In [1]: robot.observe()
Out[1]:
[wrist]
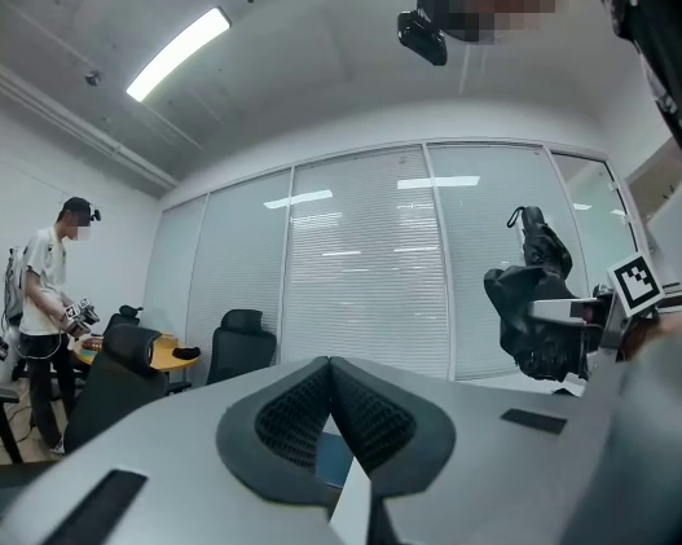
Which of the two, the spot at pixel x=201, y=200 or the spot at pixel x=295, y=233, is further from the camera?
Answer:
the spot at pixel x=201, y=200
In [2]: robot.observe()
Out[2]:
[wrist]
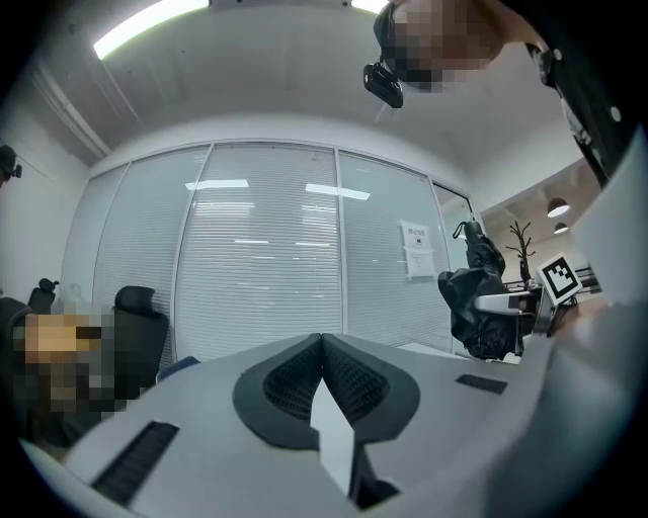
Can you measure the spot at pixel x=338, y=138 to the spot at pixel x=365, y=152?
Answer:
27cm
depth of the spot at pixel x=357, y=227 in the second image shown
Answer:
103cm
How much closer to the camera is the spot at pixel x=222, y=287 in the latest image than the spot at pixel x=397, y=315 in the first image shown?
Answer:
31cm
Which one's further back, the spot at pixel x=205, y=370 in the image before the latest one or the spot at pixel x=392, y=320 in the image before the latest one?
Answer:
the spot at pixel x=205, y=370 in the image before the latest one
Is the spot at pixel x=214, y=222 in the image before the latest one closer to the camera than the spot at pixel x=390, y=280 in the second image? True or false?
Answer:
false
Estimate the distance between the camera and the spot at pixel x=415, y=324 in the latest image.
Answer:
99cm
